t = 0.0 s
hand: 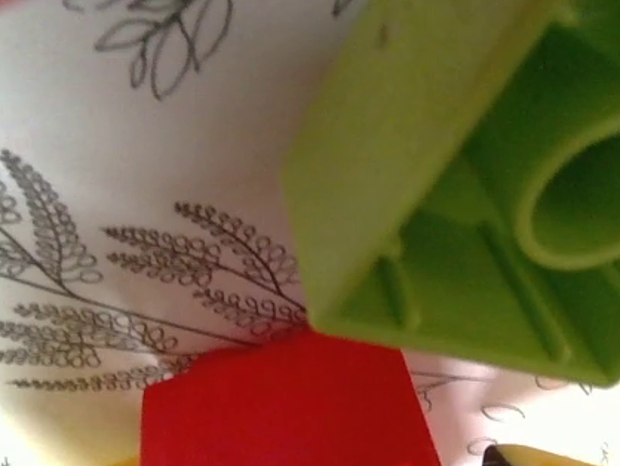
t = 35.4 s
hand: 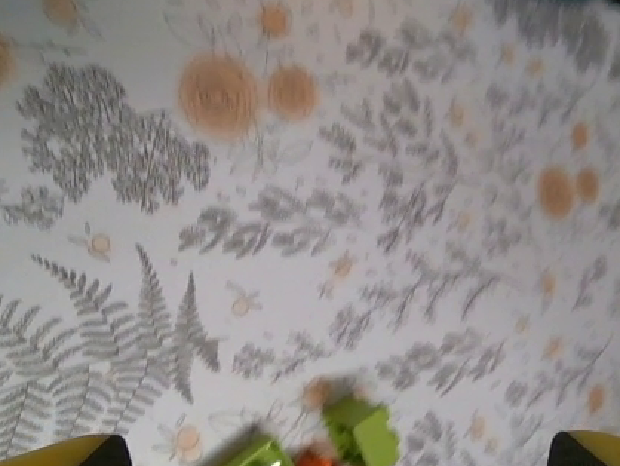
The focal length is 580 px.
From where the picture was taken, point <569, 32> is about 17.1 inches away.
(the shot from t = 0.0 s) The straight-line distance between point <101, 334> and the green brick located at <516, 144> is 2.1 inches.
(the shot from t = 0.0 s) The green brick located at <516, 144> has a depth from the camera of 1.5 inches.
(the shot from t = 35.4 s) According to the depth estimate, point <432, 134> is 14.1 inches from the camera.
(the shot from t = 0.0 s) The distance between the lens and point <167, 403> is 2.7 inches.
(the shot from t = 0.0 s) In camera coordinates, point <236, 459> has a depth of 2.4 inches.
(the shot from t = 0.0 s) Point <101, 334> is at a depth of 2.8 inches.
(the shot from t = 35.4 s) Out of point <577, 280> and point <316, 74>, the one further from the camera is point <577, 280>.
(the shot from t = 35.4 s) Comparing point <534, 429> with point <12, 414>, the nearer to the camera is point <12, 414>.
